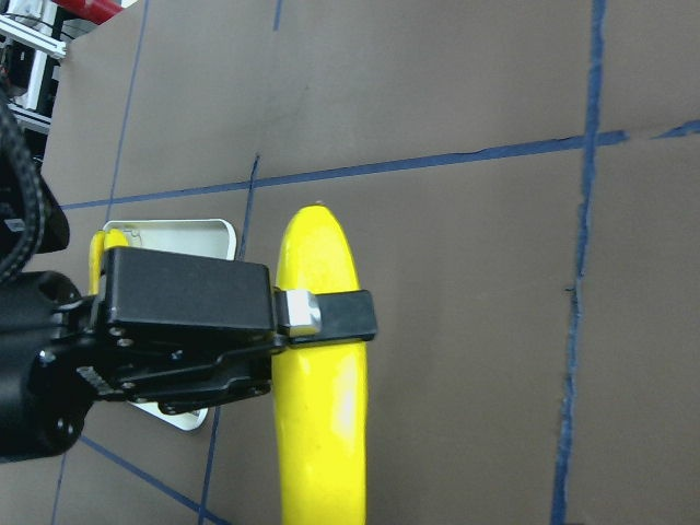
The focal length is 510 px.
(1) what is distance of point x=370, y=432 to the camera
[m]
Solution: Roughly 0.460 m from the viewpoint.
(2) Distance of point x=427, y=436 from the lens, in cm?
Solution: I'd say 42.2 cm.
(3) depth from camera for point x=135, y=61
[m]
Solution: Roughly 0.931 m from the viewpoint.
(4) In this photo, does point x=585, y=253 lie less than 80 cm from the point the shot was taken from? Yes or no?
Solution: Yes.
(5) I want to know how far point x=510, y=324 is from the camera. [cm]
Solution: It's 39.2 cm away.
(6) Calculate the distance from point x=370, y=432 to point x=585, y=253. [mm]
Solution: 241 mm or so.
